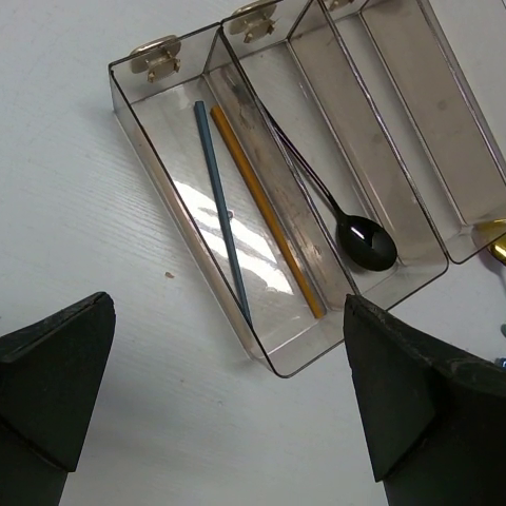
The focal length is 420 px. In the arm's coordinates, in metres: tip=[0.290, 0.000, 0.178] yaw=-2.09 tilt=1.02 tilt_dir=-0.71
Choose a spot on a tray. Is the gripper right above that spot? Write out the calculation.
Tray: pixel (387, 137)
Going straight down, the gripper lands at: (171, 303)
Gap right in the picture ≈ 0.147 m
Gap up in the picture ≈ 0.120 m
Picture right, in the arm's axes = (cos(yaw), sin(yaw)) = (cos(-2.09), sin(-2.09)) = (-0.496, -0.868)
Picture up, in the arm's axes = (-sin(yaw), cos(yaw)) = (0.868, -0.496)
Move = gap right · picture right + gap up · picture up = 0.147 · (-0.496, -0.868) + 0.120 · (0.868, -0.496) = (0.031, -0.187) m
Target = tip + move = (0.290, 0.000) + (0.031, -0.187) = (0.321, -0.187) m
Distance to move = √(0.031² + (-0.187)²) = 0.190 m
Lined up (within 0.02 m)? 0.190 ≥ 0.02, so no
